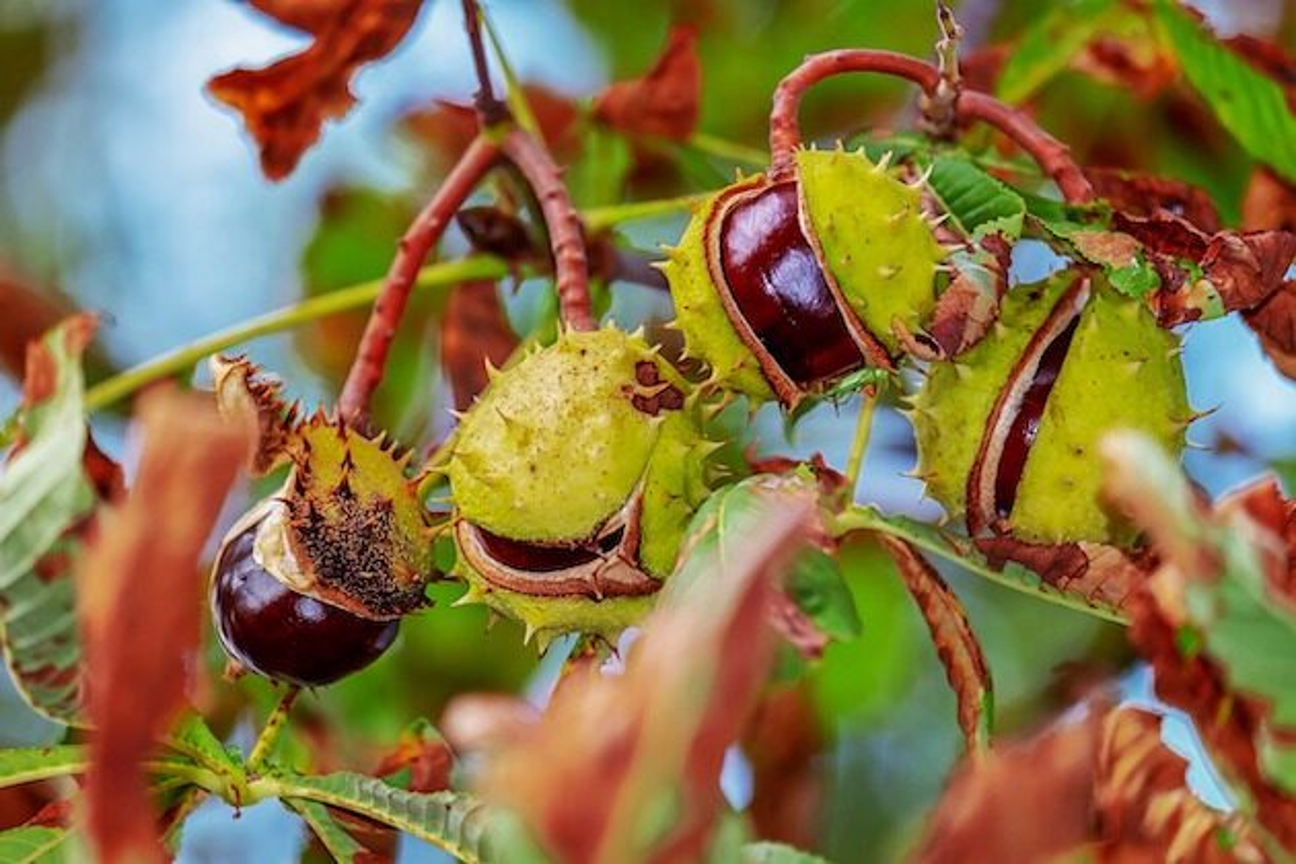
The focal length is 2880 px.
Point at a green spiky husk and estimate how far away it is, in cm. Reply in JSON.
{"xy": [577, 470], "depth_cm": 46.5}
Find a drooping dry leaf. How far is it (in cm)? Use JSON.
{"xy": [949, 640], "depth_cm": 47.5}
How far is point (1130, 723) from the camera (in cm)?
39.8
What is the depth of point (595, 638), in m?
0.48
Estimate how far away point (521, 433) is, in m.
0.47
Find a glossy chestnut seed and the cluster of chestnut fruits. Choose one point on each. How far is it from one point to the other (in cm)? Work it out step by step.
Glossy chestnut seed: at (784, 286), depth ≈ 47.0 cm
Cluster of chestnut fruits: at (640, 430), depth ≈ 46.6 cm
Gap across the image ≈ 3.3 cm
Depth gap = 47.0 − 46.6 = 0.4 cm
Total distance = √(gap across the image² + depth gap²) = √(3.3² + 0.4²) = 3.3 cm
